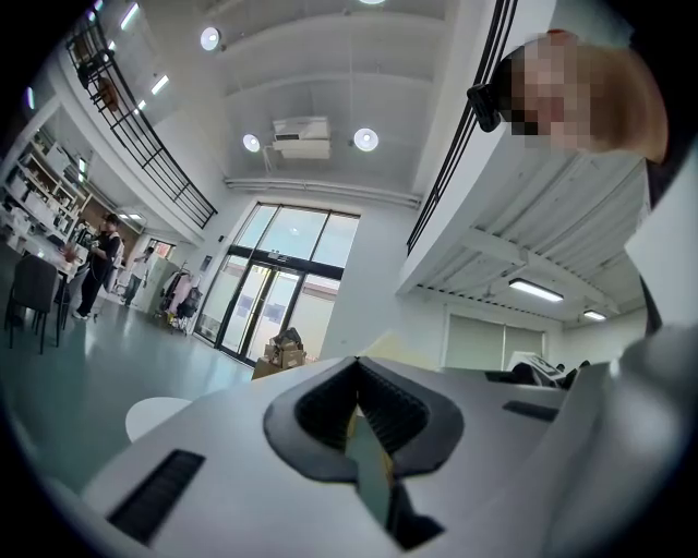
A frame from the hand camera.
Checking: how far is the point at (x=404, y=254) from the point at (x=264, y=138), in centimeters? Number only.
515.4
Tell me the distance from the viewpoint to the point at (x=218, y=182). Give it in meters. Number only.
4.136
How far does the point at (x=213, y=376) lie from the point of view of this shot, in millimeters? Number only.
2178
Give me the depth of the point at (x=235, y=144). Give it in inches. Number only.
148.5
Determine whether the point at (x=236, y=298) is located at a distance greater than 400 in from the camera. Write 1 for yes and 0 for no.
0
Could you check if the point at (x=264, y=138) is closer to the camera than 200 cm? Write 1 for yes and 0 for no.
0
